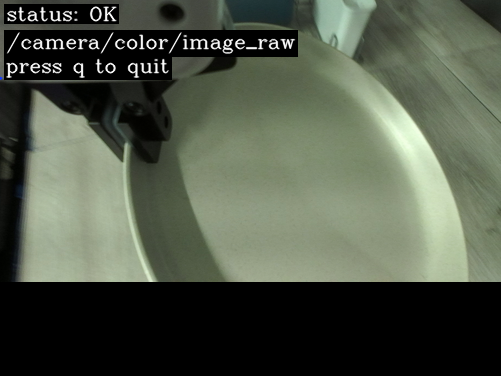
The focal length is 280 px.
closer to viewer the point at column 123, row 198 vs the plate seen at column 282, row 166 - The plate seen at column 282, row 166.
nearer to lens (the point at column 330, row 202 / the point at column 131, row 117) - The point at column 131, row 117.
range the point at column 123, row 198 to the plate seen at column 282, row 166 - 24 centimetres.
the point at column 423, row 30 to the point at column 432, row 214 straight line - 46 centimetres.
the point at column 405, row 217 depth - 21 centimetres.
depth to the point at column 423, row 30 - 54 centimetres.
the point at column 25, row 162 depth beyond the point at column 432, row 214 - 18 centimetres.
